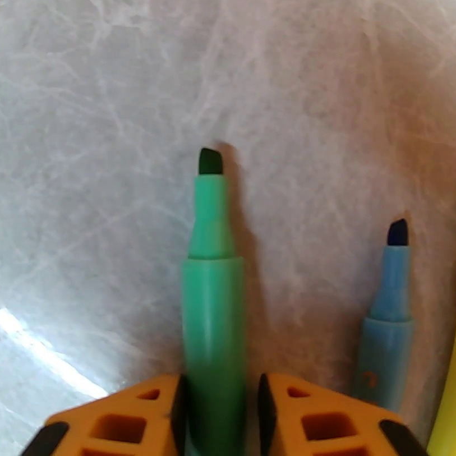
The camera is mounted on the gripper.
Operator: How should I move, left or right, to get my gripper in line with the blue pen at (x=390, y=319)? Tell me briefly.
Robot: The blue pen at (x=390, y=319) lies to the gripper's right.
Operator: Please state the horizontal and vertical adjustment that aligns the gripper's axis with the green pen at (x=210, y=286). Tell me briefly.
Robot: You'd move 0.1 inches left and 1.0 inches up.
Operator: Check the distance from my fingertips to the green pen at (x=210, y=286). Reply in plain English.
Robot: Straight-line range from the fingertips to the green pen at (x=210, y=286): 1.1 inches.
